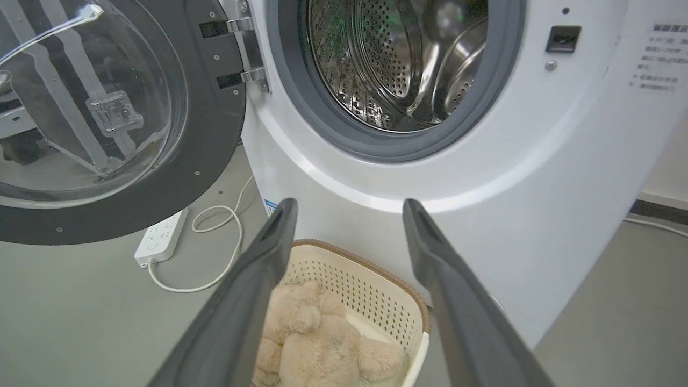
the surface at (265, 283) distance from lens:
8 cm
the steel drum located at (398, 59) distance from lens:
68 cm
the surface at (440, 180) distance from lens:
37 cm
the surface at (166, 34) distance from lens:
35 cm
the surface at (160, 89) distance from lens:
38 cm
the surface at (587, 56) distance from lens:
22 cm
